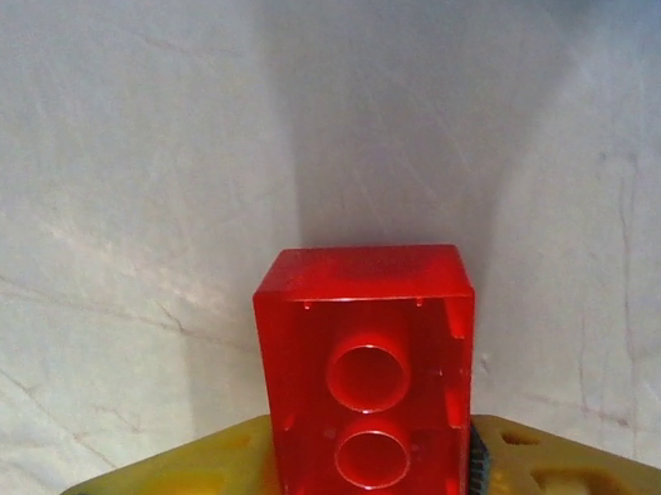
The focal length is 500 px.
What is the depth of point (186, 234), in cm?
9.4
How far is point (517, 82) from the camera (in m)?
0.083
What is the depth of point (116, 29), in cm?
8.1
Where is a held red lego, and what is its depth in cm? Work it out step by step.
Pixel: (370, 393)
Edge pixels: (269, 400), (469, 400)
Apparent size = 469 - 269 = 200 px
Actual size ≈ 3.2 cm
Depth = focal length * actual size / apparent size = 500 * 3.2 / 200 = 8.0 cm
